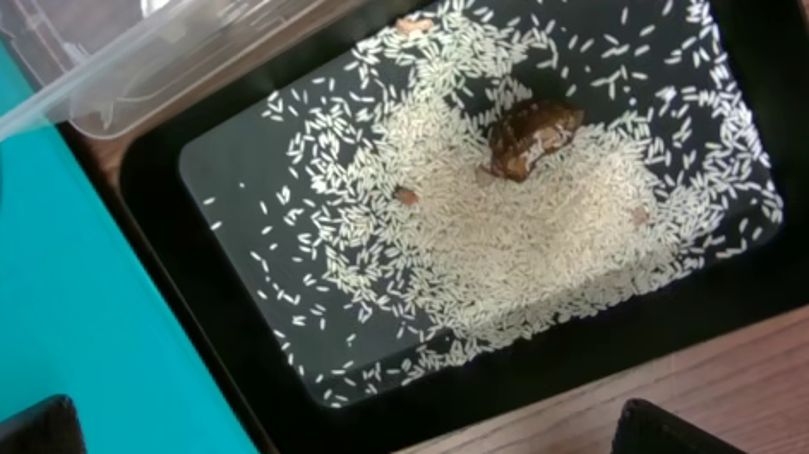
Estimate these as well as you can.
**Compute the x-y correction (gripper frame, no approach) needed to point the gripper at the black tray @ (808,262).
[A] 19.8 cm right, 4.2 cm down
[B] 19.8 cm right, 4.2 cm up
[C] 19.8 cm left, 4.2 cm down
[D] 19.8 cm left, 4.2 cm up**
[A] 19.8 cm right, 4.2 cm down

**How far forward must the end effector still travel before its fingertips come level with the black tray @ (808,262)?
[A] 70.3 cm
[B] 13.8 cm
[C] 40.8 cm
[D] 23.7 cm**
[B] 13.8 cm

